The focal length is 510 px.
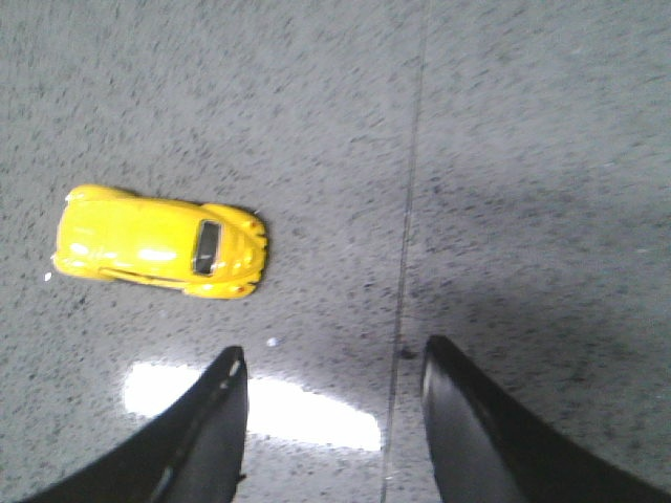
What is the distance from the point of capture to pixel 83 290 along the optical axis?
278 mm

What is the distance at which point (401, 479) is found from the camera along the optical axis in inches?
9.55

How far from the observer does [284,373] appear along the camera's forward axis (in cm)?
25.7

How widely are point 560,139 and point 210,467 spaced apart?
23.9cm

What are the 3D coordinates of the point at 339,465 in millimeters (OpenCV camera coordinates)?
(3, 108, 247)

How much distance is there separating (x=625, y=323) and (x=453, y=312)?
3.07 inches

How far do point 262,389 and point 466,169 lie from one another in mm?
151

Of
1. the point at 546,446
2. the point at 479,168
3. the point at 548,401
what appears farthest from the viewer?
the point at 479,168

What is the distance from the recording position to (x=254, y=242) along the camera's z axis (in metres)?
0.257

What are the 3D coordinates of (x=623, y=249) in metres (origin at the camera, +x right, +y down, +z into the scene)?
(0.139, 0.005, 0.248)

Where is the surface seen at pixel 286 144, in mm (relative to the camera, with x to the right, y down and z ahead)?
(-25, -51, 278)

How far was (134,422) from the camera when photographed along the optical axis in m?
0.262

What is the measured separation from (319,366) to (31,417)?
151mm

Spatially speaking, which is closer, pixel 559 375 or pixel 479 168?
pixel 559 375

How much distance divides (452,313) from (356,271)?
0.167 ft

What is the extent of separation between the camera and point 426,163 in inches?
10.50

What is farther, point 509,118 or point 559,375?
point 509,118

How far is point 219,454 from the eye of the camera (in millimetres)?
87

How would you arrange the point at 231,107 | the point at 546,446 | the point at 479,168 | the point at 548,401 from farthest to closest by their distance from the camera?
1. the point at 231,107
2. the point at 479,168
3. the point at 548,401
4. the point at 546,446

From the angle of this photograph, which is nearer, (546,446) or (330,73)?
(546,446)

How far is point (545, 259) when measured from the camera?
0.825 ft

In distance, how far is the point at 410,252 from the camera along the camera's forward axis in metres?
0.260

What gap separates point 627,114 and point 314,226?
0.545 ft
